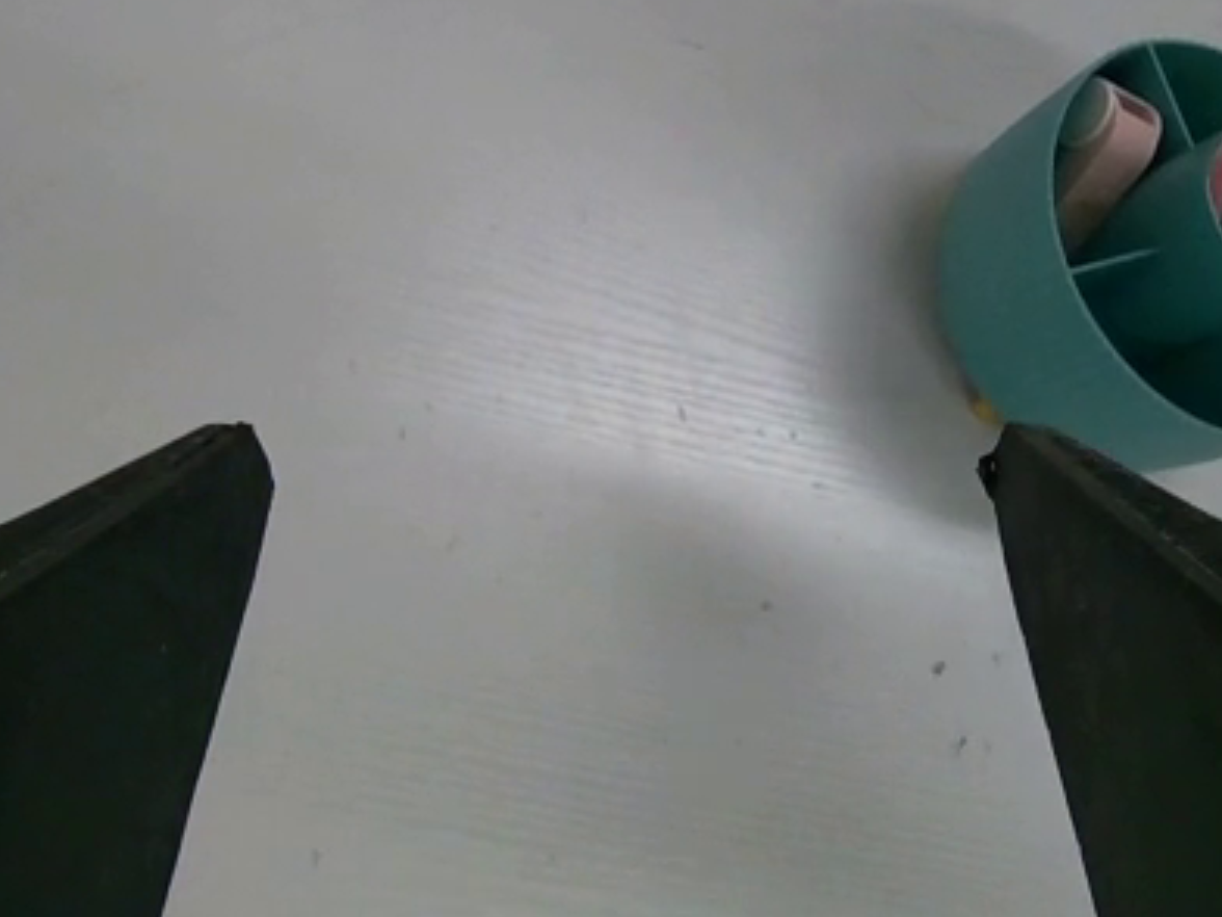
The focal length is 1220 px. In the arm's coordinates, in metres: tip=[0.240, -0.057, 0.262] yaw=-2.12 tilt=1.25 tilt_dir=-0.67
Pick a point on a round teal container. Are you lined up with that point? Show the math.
Round teal container: at (1217, 394)
Where the gripper would land, going straight down: (384, 634)
Error right in the picture: about 0.281 m
Error up in the picture: about 0.083 m
Picture right, in the arm's axes = (cos(yaw), sin(yaw)) = (cos(-2.12), sin(-2.12)) = (-0.522, -0.853)
Picture up, in the arm's axes = (-sin(yaw), cos(yaw)) = (0.853, -0.522)
Move = error right * picture right + error up * picture up = 0.281 * (-0.522, -0.853) + 0.083 * (0.853, -0.522) = (-0.076, -0.283) m
Goal = tip + move = (0.240, -0.057) + (-0.076, -0.283) = (0.164, -0.340) m
Length of the move = sqrt((-0.076)^2 + (-0.283)^2) = 0.293 m
Lined up (within 0.02 m)? 0.293 >= 0.02, so no
